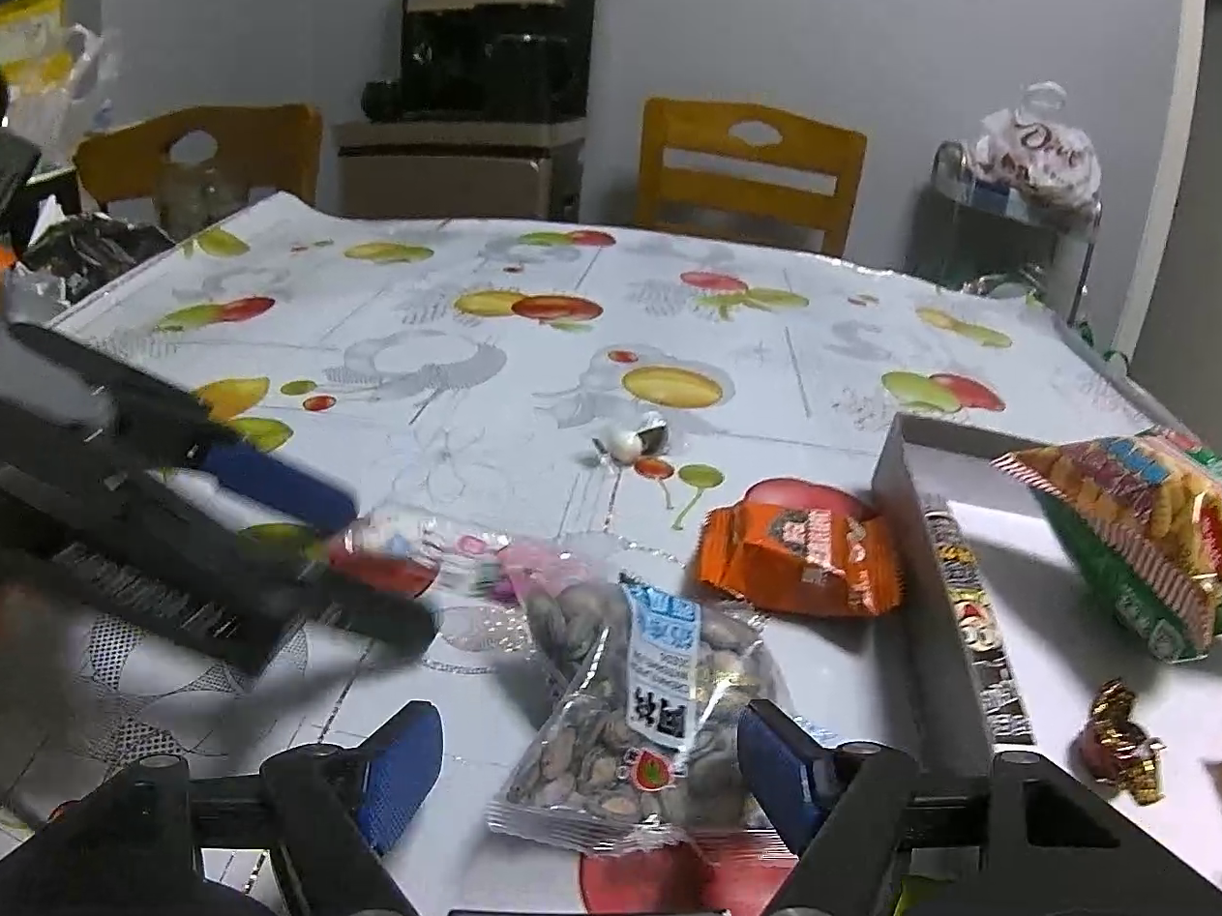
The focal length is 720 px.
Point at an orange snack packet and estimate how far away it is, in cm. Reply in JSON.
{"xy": [800, 557], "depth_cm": 22.5}
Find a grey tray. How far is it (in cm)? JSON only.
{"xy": [907, 499], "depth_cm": 24.4}
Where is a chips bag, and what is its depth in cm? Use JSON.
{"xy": [1158, 538], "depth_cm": 18.6}
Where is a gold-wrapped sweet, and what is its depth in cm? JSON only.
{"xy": [1119, 741], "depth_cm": 16.9}
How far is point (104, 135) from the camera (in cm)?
68.6
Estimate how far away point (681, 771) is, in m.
0.147
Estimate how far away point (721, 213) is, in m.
1.308
